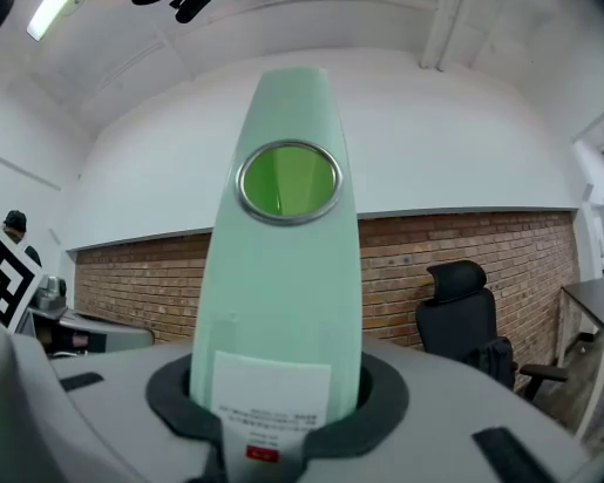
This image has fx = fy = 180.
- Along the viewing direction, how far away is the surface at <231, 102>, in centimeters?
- 102 centimeters
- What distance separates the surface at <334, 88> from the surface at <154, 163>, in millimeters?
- 1388 millimeters
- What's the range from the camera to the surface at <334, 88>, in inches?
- 39 inches
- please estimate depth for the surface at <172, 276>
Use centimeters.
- 93 centimeters
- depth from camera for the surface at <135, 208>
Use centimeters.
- 90 centimeters
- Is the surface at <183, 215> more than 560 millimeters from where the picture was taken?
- yes
